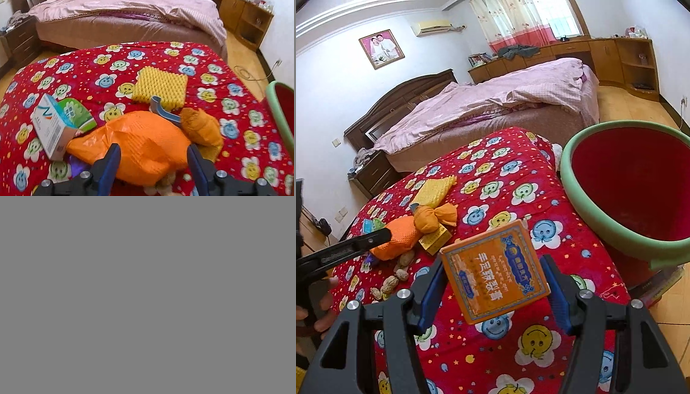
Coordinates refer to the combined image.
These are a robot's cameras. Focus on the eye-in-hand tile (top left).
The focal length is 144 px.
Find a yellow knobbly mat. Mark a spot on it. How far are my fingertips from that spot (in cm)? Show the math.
Where the fingertips would meet: pixel (155, 147), depth ≈ 13.1 cm
Yellow knobbly mat: pixel (162, 86), depth ≈ 22.1 cm
Ahead = object depth - fingertip depth = 22.1 - 13.1 = 9.0 cm
Right of the fingertips ≈ 1.1 cm
Down from the fingertips ≈ -7.1 cm
Total distance = sqrt(ahead^2 + right^2 + down^2) = sqrt(9.0^2 + 1.1^2 + (-7.1)^2) = 11.5 cm
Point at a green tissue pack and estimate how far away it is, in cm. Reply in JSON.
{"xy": [78, 114], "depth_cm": 16.6}
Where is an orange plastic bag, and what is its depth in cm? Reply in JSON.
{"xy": [143, 147], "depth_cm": 12.6}
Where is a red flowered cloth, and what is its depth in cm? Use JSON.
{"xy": [101, 72], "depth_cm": 25.4}
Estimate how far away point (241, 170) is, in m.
0.161
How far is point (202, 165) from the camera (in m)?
0.087
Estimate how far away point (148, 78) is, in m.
0.230
